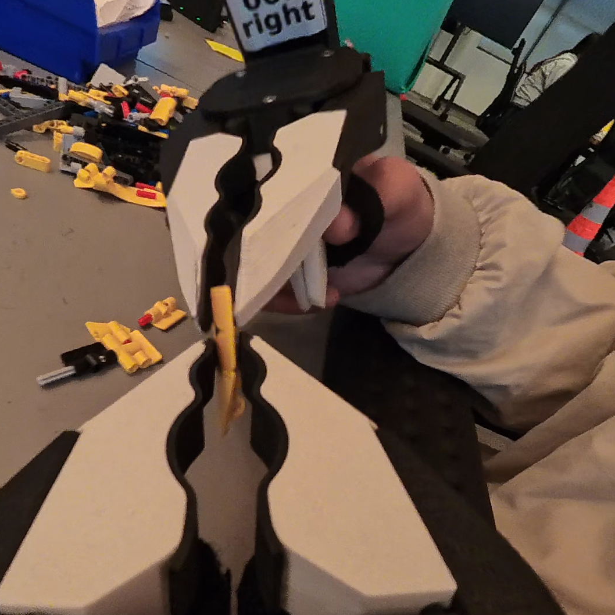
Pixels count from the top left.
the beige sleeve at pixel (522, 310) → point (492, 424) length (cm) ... 9.7
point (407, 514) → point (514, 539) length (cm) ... 22.7
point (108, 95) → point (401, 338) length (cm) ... 31.8
